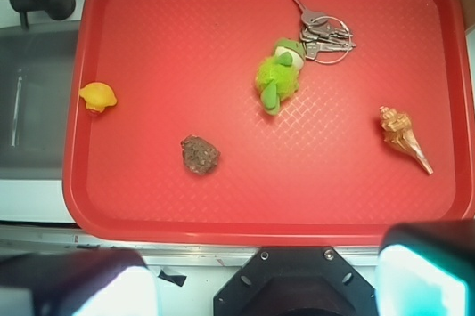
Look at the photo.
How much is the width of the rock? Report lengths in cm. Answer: About 3.8 cm.
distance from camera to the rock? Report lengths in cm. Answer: 27.5 cm.
